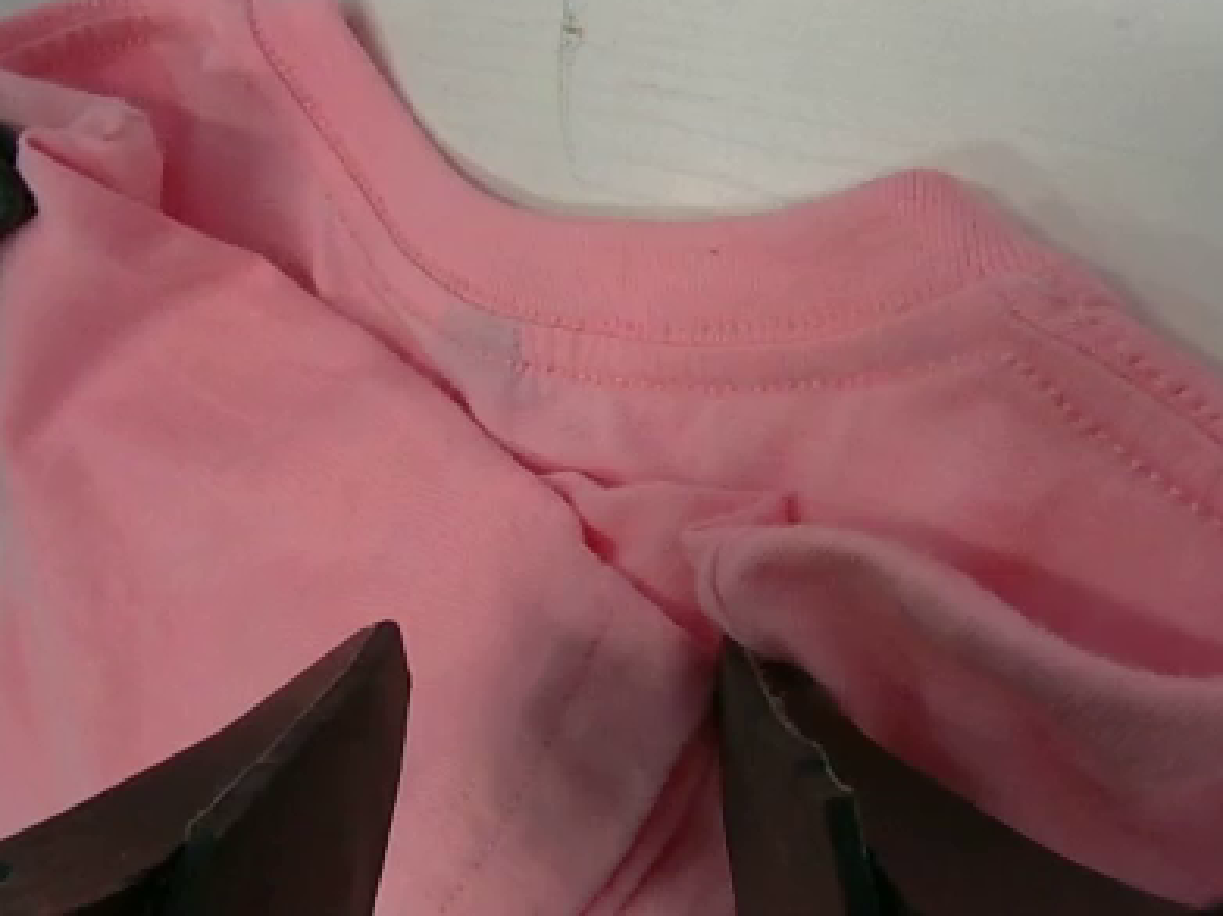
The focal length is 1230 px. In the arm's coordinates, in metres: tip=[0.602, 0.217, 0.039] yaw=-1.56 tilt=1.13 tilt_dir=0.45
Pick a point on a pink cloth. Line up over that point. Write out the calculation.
Pink cloth: pixel (323, 392)
Where the gripper would land: (595, 657)
Error right in the image ~ -0.059 m
Error up in the image ~ 0.040 m
Image right, in the arm's axes = (cos(yaw), sin(yaw)) = (cos(-1.56), sin(-1.56)) = (0.011, -1.000)
Image up, in the arm's axes = (-sin(yaw), cos(yaw)) = (1.000, 0.011)
Move = error right * image right + error up * image up = -0.059 * (0.011, -1.000) + 0.040 * (1.000, 0.011) = (0.039, 0.059) m
Target = tip + move = (0.602, 0.217) + (0.039, 0.059) = (0.641, 0.276) m
Length of the move = sqrt(0.039**2 + 0.059**2) = 0.071 m
Lined up before moving (within 0.02 m)? 0.071 >= 0.02, so no
